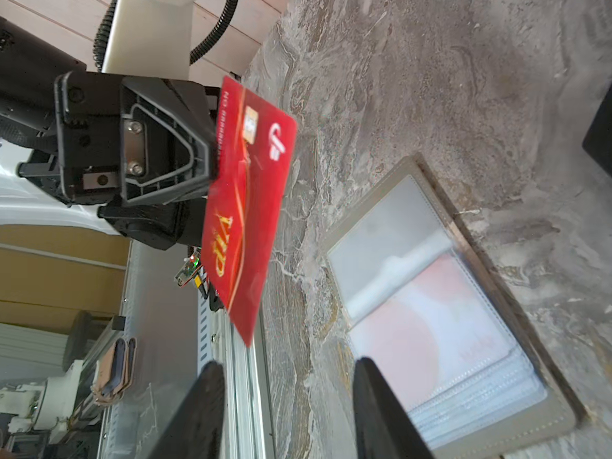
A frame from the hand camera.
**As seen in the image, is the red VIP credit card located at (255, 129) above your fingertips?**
yes

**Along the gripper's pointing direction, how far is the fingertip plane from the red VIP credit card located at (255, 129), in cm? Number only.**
5.0

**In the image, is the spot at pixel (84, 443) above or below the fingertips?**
below

